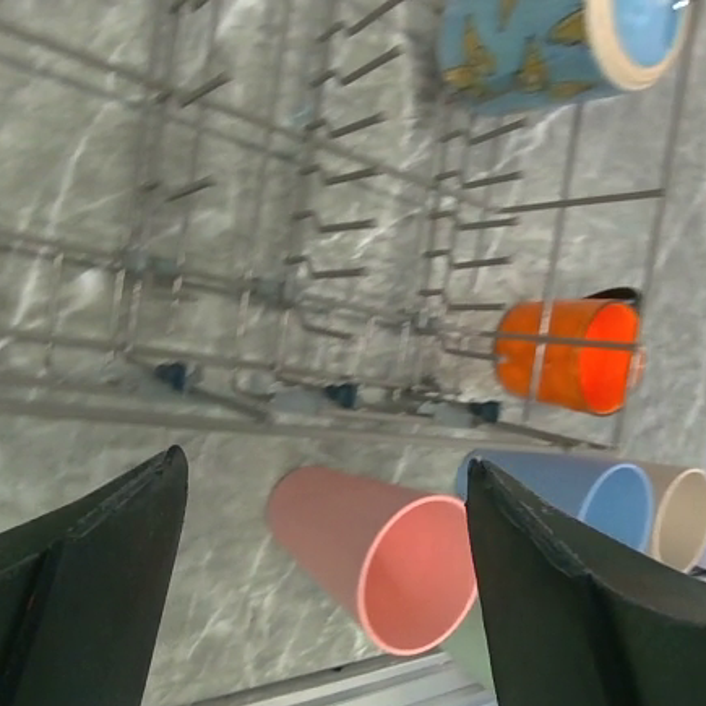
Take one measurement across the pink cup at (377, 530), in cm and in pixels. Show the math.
Actual size ≈ 12.8 cm
Endpoints: (318, 468), (462, 618)
Apparent size = √((462 - 318)² + (618 - 468)²) = 208 px
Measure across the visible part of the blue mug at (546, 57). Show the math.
Actual size ≈ 13.6 cm
Endpoints: (439, 57), (675, 57)
Apparent size = 675 - 439 = 236 px
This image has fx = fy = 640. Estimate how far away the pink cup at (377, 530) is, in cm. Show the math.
Depth = focal length × actual size / apparent size = 640 × 12.8 / 208 = 39.4 cm
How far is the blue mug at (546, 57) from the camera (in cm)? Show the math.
Depth = focal length × actual size / apparent size = 640 × 13.6 / 236 = 36.9 cm
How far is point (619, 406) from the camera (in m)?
0.49
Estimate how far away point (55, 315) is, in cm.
33.5
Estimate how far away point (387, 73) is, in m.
0.43
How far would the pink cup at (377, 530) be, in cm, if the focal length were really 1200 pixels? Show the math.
Depth = focal length × actual size / apparent size = 1200 × 12.8 / 208 = 73.8 cm
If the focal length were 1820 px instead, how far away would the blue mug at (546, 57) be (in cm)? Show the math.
Depth = focal length × actual size / apparent size = 1820 × 13.6 / 236 = 104.9 cm
